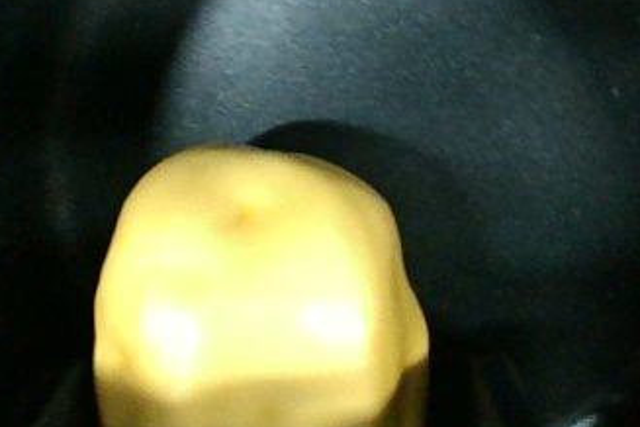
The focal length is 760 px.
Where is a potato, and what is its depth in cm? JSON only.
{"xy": [257, 357], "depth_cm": 12.4}
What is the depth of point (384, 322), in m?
0.13
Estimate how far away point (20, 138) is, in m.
0.16
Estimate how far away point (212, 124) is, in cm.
17.4
